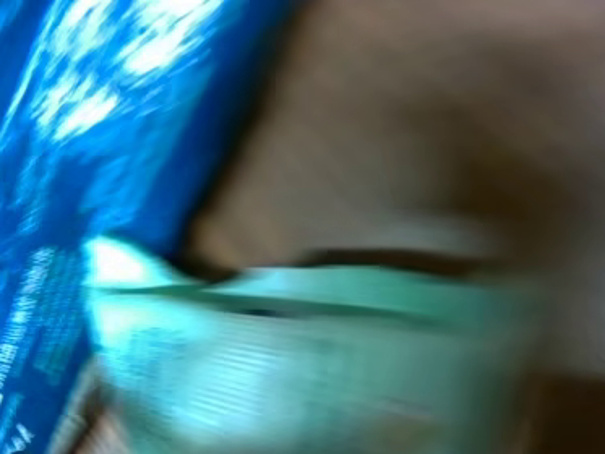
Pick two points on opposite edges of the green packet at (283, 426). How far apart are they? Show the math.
Real span ≈ 8.9 cm
Endpoints: (118, 409), (497, 450)
Span in pixels = sqrt((497 - 118)^2 + (450 - 409)^2) = 381 px
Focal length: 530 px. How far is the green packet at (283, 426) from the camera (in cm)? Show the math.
Depth = focal length * real span / span in pixels = 530 * 8.9 / 381 = 12.4 cm
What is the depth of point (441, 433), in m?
0.11
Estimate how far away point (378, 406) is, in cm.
11.2
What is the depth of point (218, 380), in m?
0.12
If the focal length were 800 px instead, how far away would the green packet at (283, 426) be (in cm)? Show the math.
Depth = focal length * real span / span in pixels = 800 * 8.9 / 381 = 18.7 cm
